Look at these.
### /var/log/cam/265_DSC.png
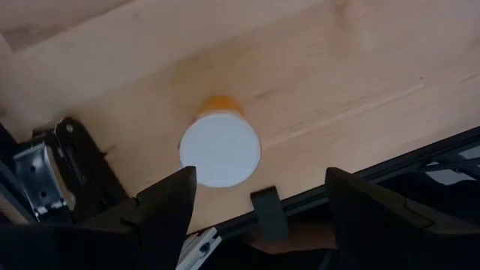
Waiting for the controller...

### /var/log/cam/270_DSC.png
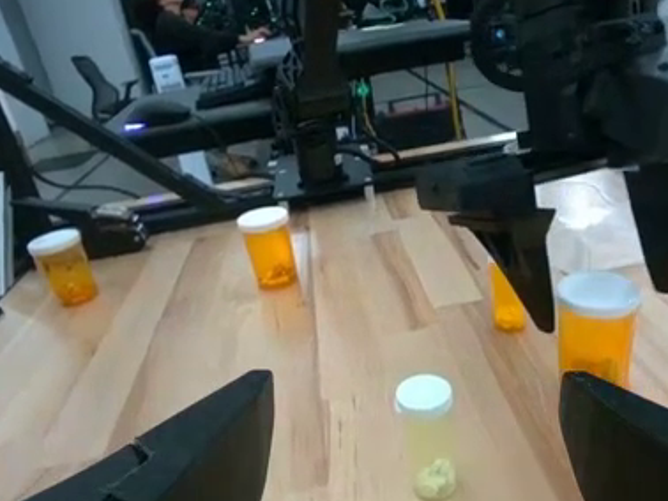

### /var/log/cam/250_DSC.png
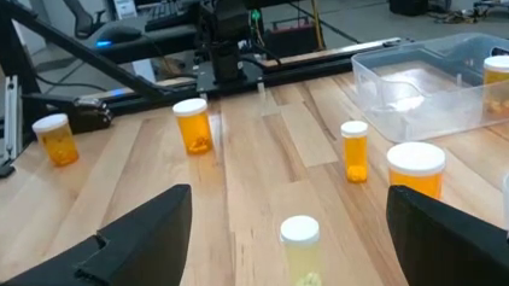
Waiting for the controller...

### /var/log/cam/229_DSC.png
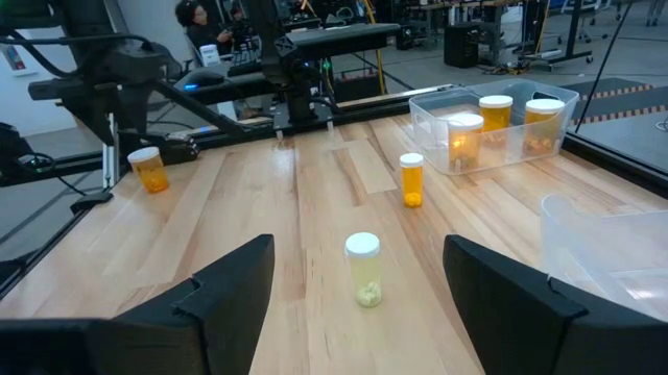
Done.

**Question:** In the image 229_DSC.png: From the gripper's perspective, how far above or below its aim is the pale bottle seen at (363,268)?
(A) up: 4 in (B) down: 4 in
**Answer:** (B)

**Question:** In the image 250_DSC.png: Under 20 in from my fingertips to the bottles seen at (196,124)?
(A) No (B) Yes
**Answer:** (B)

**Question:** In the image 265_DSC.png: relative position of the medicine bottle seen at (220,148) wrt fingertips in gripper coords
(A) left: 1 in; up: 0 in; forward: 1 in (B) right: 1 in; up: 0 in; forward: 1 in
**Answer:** (A)

